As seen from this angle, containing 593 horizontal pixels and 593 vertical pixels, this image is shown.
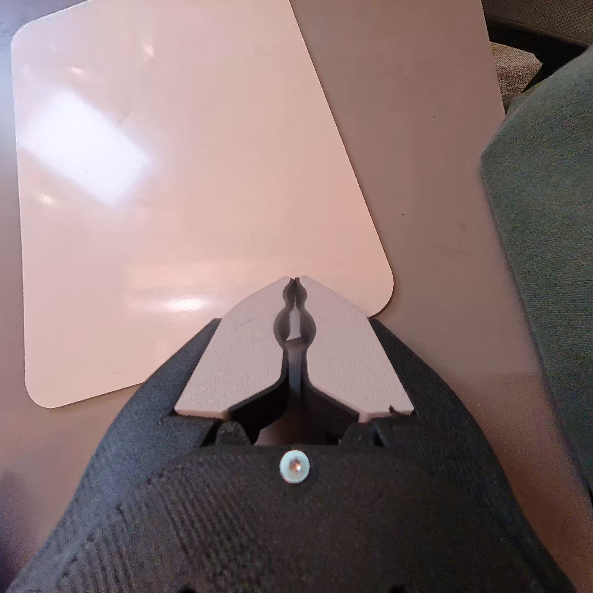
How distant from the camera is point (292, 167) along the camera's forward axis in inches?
6.46

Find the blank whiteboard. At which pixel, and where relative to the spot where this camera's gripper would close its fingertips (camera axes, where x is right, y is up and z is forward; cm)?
(179, 192), offset (-7.9, 6.2, 2.5)

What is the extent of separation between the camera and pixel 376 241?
5.87 inches

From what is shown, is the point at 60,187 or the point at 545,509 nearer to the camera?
the point at 545,509

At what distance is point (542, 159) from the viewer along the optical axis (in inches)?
4.79

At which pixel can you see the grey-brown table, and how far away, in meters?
[417, 160], 0.157 meters

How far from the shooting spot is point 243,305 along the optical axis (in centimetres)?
10.3

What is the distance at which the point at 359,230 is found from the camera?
5.96 inches

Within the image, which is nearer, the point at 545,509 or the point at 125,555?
the point at 125,555

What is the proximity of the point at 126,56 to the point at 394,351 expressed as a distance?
290mm

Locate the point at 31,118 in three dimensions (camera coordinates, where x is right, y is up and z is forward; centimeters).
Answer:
(-20.7, 14.0, 19.5)

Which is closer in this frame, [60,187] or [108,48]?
[60,187]

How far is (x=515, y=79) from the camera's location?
0.977 m

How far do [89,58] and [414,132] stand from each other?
0.260 m

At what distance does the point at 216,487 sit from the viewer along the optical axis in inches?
1.84

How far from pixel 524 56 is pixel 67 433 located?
168.7 cm

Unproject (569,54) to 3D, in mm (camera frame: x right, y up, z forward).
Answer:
(275, 244, 250)

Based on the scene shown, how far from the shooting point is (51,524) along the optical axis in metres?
0.137

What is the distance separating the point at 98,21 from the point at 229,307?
0.894ft
